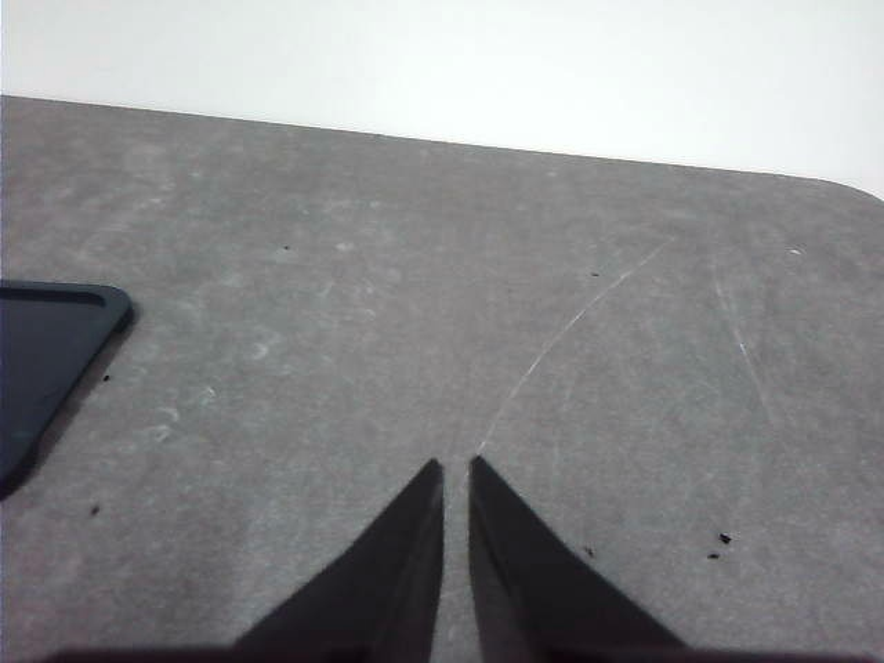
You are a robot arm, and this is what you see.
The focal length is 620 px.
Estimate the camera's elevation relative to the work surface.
The camera is at 0.210 metres.
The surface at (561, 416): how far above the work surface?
It's 0.000 metres up.
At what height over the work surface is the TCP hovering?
I'd estimate 0.118 metres.
